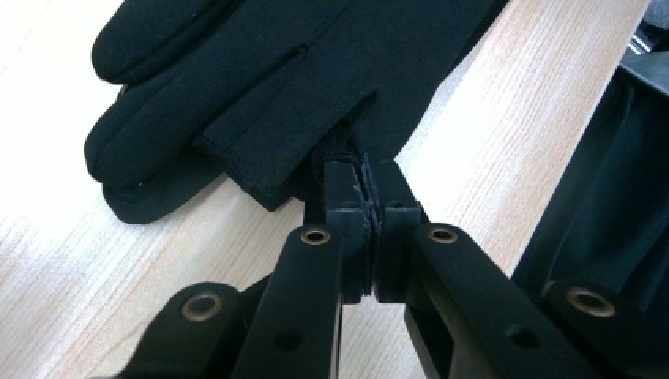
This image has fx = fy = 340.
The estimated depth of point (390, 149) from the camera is 136 mm.
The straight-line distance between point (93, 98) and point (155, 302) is 81 mm.
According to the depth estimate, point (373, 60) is 125 mm from the camera.
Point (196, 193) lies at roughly 131 mm from the camera.
